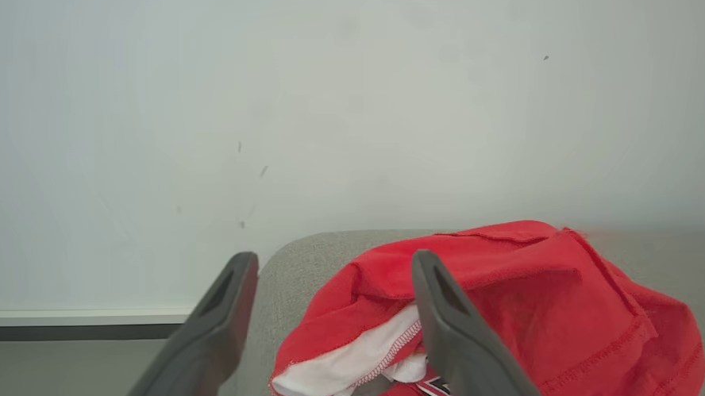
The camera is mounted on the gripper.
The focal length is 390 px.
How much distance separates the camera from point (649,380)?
186 mm.
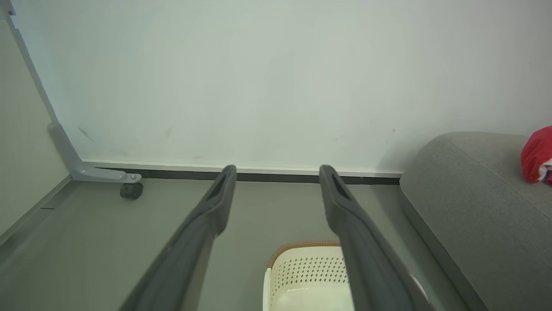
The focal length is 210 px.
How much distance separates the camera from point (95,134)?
635 mm.
